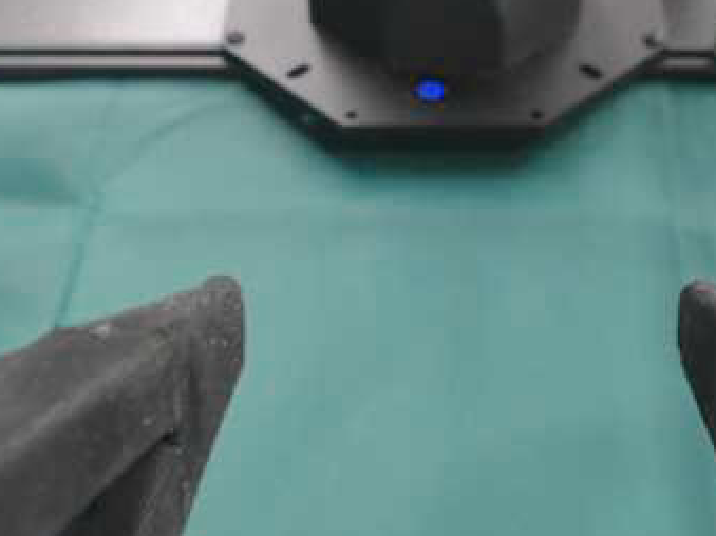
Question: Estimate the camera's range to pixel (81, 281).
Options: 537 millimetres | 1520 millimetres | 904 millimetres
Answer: 537 millimetres

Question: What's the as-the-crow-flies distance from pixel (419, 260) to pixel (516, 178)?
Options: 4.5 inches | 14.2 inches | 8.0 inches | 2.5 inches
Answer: 2.5 inches

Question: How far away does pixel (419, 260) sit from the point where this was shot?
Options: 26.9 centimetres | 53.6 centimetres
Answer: 53.6 centimetres

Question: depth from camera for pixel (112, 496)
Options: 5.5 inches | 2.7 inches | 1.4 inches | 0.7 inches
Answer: 5.5 inches

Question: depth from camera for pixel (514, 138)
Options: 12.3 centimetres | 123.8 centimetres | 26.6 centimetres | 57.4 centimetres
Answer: 57.4 centimetres

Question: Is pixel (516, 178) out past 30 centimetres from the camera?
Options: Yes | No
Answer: Yes

